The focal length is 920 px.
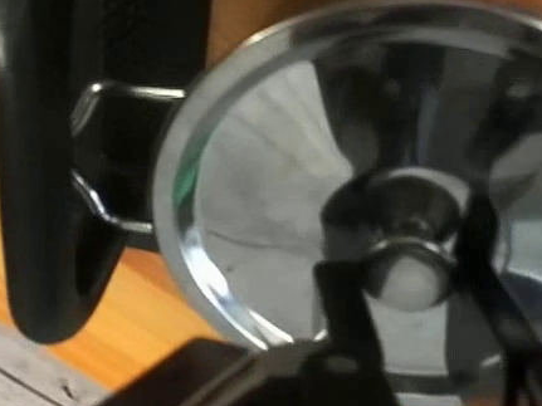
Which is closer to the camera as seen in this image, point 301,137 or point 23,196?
point 23,196

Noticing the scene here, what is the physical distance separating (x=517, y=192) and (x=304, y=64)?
45 mm

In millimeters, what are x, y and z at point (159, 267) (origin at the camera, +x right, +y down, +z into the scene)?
(-28, 16, 233)

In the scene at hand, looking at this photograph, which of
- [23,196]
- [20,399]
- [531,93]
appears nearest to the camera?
[23,196]

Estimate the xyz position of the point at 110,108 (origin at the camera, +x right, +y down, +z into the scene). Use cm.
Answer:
(-3.2, -1.9, 18.4)

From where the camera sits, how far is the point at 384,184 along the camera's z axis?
17.1 centimetres

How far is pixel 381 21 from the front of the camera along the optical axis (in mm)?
156

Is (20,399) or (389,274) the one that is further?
(20,399)

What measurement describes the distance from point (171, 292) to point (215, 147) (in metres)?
0.071

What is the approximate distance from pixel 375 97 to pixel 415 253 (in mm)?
29

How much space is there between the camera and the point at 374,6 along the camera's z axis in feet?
0.507

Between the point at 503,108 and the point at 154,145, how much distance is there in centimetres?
6.8

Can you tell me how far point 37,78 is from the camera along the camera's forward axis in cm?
12.7

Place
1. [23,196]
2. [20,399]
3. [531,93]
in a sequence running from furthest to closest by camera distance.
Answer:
[20,399] > [531,93] > [23,196]

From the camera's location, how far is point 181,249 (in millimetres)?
192

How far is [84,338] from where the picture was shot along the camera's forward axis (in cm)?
26.1

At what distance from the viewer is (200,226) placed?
0.622 ft

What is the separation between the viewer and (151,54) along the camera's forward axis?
179 millimetres

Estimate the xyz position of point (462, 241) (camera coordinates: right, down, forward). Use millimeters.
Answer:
(36, 7, 172)

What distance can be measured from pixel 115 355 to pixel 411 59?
0.143 m

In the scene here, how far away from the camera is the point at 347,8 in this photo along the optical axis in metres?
0.156

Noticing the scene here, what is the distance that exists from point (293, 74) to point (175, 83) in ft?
0.094
